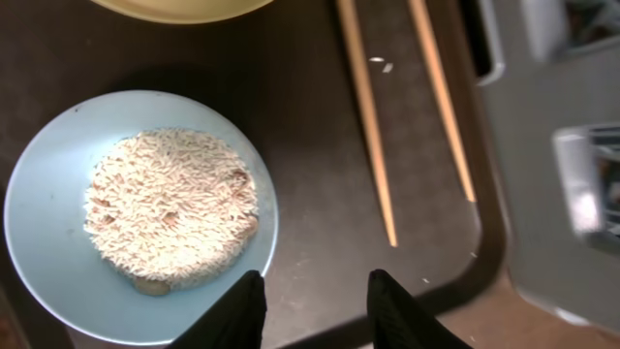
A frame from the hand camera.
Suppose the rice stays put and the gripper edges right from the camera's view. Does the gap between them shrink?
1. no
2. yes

1

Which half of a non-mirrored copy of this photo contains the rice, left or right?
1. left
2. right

1

